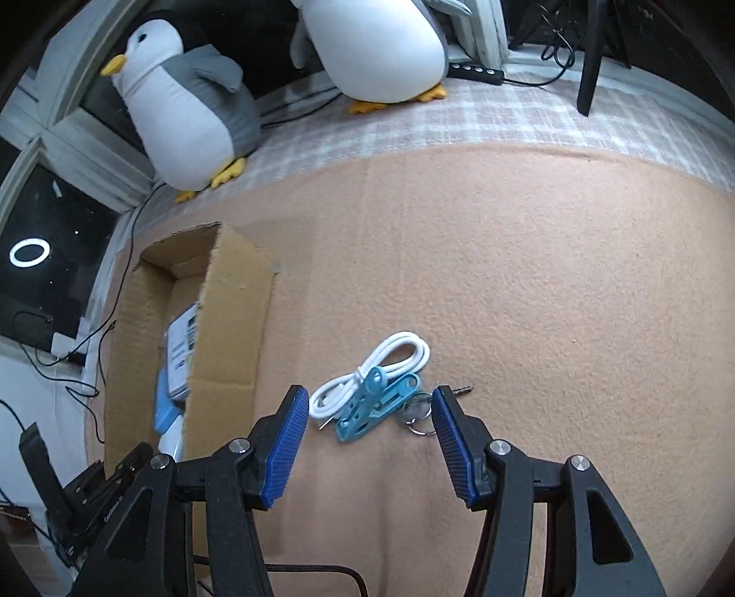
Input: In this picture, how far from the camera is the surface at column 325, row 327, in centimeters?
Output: about 18.6 centimeters
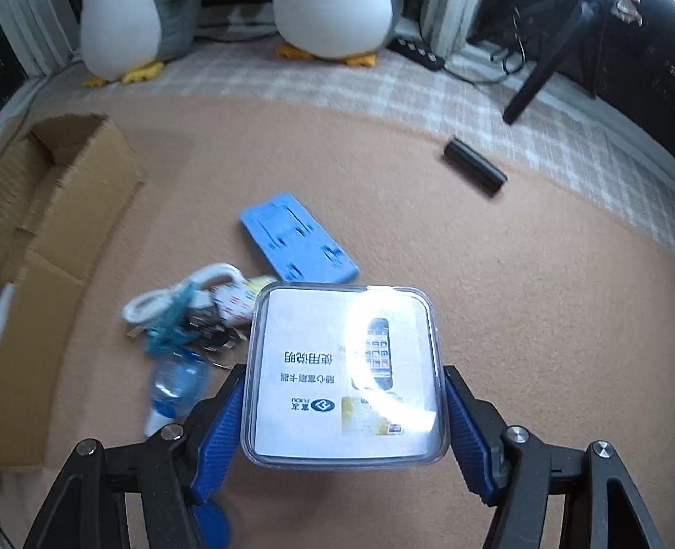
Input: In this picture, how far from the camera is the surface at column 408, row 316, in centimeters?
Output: about 11.2 centimeters
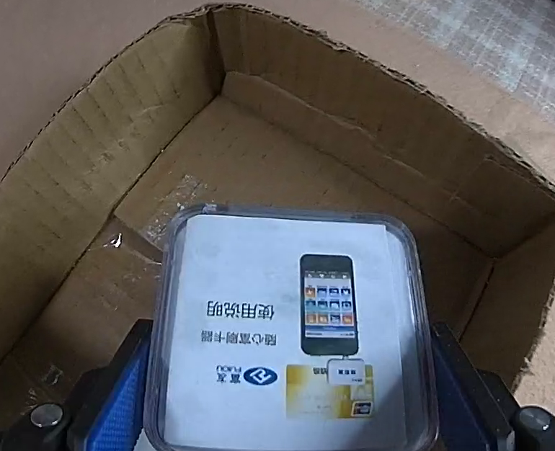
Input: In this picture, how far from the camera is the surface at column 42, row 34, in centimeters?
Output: about 24.2 centimeters
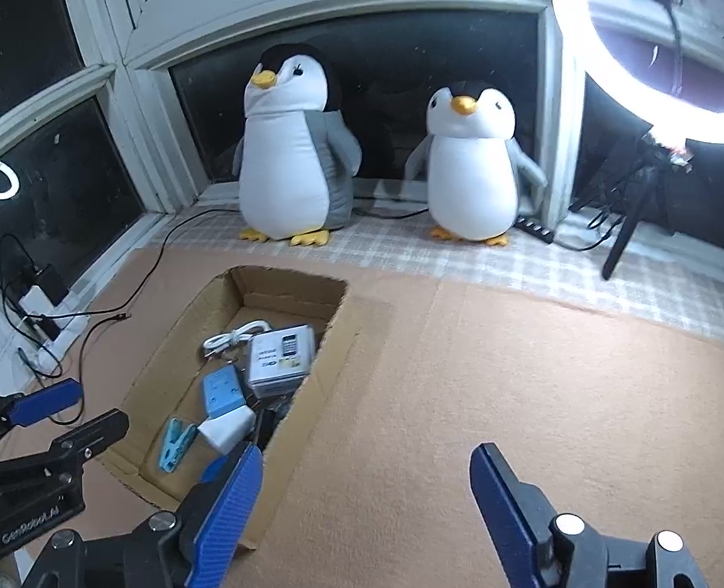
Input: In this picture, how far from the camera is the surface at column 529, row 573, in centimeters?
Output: about 5.4 centimeters
